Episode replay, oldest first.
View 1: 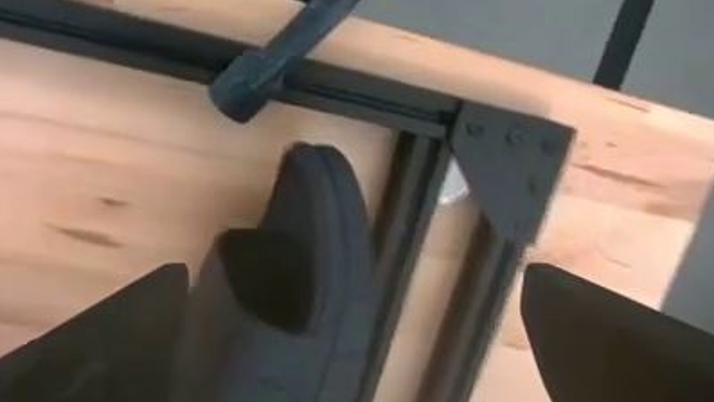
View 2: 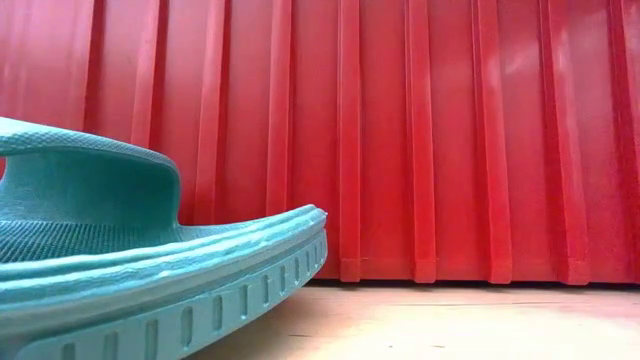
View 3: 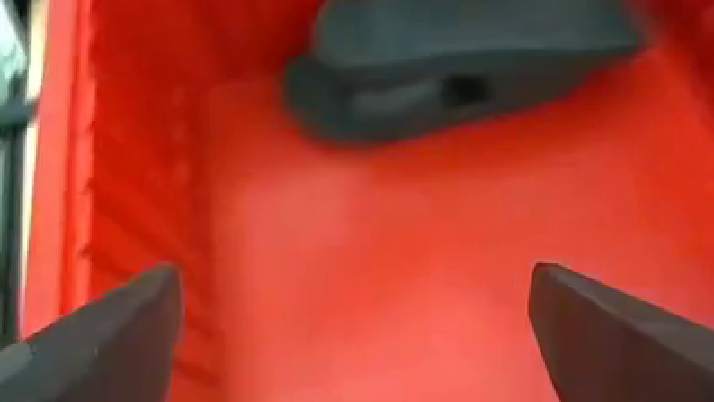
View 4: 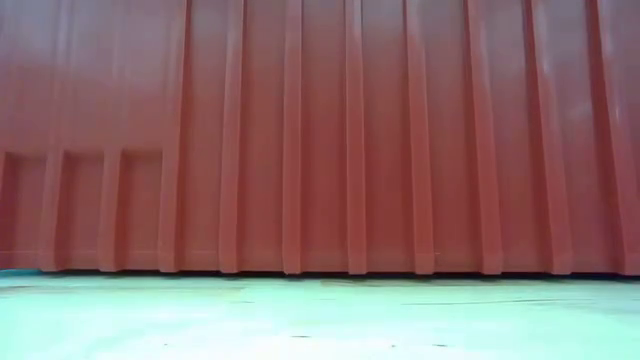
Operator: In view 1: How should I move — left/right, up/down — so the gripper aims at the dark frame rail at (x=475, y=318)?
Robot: Right 7.4 centimeters; down 11.2 centimeters
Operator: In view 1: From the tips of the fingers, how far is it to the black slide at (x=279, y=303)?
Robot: About 11.2 centimeters
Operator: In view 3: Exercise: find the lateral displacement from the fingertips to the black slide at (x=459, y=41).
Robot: Right 9.0 centimeters
